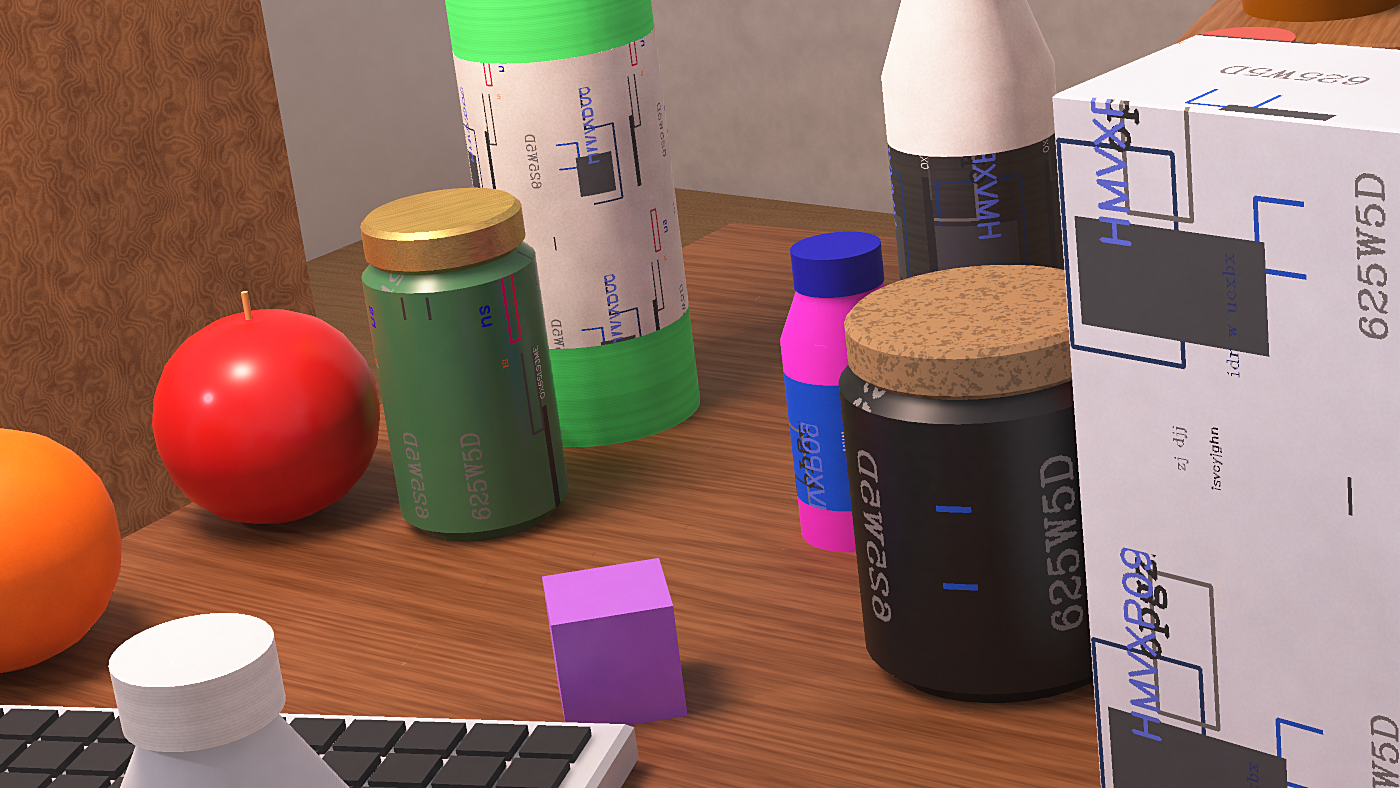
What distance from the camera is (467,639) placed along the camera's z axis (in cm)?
83.9

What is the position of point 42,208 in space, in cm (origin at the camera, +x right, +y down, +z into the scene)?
(-32.8, -9.3, 129.6)

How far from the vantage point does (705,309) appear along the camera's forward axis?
1.127m

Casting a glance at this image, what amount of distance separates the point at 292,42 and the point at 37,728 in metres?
3.513

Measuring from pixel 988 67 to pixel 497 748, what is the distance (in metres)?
0.299

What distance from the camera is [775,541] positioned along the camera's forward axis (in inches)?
34.80

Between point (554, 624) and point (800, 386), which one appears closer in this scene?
point (554, 624)

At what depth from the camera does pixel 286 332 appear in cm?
92.6

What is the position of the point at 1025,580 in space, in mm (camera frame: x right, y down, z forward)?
(92, 53, 735)

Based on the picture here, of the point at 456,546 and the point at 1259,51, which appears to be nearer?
the point at 1259,51

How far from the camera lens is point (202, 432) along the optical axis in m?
0.912

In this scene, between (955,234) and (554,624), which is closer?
(554,624)

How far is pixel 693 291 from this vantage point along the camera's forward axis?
1.153 m

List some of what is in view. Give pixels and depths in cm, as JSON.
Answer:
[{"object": "jar", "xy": [463, 363], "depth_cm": 88.5}]

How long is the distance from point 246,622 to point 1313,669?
0.269 meters

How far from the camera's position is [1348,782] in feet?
2.041

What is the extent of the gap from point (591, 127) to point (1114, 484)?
35.7cm

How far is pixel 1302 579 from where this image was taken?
0.612 meters
